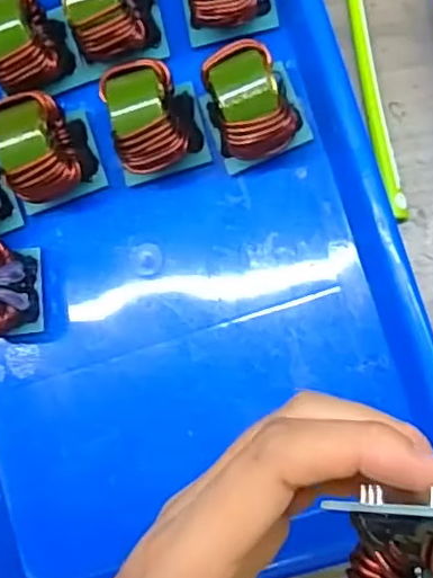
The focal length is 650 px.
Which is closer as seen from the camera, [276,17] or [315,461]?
[315,461]

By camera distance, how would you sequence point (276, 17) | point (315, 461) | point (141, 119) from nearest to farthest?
1. point (315, 461)
2. point (141, 119)
3. point (276, 17)

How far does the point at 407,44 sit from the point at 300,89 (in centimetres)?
6.0

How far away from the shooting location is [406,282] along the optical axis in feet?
0.935

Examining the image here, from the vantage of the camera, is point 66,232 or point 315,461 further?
point 66,232

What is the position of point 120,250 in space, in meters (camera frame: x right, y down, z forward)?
(-0.050, -0.020, 0.350)

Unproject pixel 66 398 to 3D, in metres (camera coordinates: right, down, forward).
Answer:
(-0.077, 0.057, 0.344)

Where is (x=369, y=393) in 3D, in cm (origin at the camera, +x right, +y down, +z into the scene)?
(7.5, 5.1, 31.0)

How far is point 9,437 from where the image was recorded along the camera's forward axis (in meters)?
0.348

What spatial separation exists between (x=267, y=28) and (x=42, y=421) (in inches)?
9.31

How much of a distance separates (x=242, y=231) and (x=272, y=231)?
16 millimetres

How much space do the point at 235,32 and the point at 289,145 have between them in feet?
0.228

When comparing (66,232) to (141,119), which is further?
(66,232)

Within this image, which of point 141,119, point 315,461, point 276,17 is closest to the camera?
point 315,461

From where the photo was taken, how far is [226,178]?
1.113ft

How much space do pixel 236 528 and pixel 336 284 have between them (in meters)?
0.190

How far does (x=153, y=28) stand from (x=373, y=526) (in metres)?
0.290

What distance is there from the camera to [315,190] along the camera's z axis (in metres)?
0.329

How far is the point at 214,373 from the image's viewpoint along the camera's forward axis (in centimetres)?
32.9

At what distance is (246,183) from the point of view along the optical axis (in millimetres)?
337

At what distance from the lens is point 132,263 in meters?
0.347

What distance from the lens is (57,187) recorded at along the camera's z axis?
1.082ft

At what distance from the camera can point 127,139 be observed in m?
0.307
